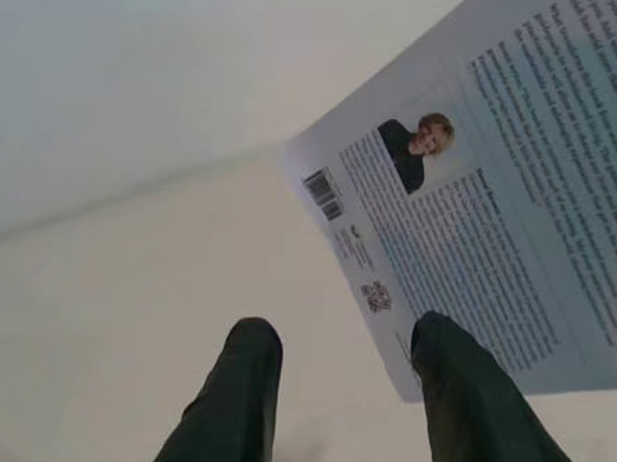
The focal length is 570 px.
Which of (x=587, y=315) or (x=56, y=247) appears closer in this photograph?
(x=587, y=315)

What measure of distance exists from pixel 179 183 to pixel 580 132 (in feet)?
2.719

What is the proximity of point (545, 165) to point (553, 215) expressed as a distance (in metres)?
0.016

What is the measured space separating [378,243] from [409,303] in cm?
2.9

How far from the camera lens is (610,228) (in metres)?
0.169

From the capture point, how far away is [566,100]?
0.164 m

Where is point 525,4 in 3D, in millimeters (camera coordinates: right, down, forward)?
(58, -61, 154)

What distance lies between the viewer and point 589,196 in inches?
6.66

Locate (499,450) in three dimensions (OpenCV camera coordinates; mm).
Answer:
(23, 27, 68)

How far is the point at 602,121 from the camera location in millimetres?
160

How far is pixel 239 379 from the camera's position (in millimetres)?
82

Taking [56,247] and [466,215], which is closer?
[466,215]

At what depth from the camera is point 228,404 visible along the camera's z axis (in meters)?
0.076

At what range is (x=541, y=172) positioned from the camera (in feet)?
0.582

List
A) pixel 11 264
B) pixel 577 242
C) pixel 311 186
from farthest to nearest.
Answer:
pixel 11 264, pixel 311 186, pixel 577 242

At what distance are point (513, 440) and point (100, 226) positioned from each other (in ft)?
2.862

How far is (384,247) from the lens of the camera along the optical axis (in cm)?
24.3

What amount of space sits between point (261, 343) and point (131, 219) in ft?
2.688

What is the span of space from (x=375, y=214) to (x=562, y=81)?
0.097m

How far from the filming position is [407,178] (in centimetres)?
22.0

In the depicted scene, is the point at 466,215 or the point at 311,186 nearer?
the point at 466,215

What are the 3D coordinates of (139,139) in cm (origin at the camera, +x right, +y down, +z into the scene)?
(-26.5, -14.4, 88.9)

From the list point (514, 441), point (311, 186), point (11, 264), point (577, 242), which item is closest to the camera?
point (514, 441)
